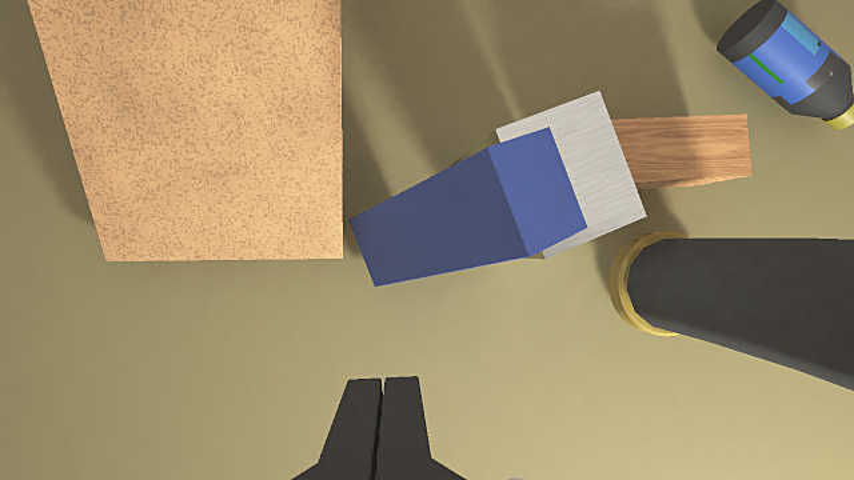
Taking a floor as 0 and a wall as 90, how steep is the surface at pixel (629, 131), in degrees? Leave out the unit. 0
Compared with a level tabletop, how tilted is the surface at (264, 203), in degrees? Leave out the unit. 34
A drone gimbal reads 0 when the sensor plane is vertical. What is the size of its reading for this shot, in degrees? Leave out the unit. 81
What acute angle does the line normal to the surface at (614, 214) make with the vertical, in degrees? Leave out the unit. 0
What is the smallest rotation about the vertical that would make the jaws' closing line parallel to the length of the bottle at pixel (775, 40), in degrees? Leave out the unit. 39
